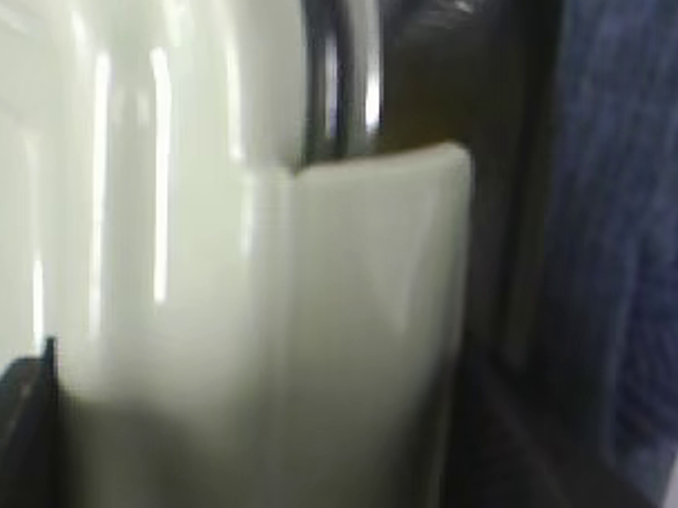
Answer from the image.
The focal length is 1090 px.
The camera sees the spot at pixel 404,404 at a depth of 10.5 cm.
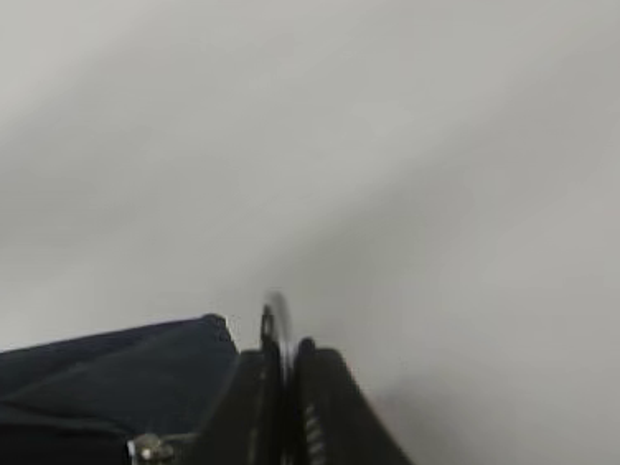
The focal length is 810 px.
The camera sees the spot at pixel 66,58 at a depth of 55.2 cm.
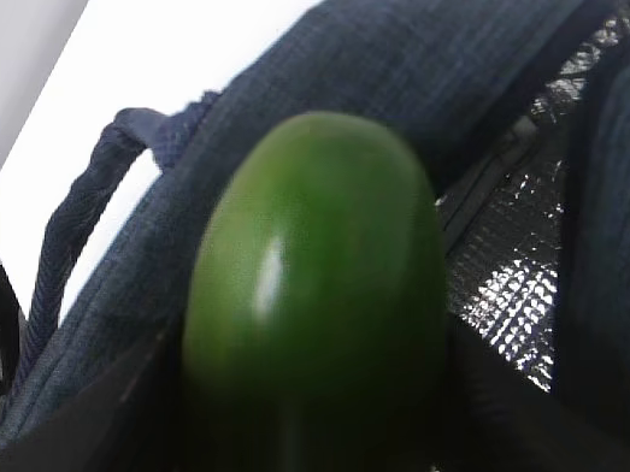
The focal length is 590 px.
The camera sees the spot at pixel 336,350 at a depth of 8.6 cm.
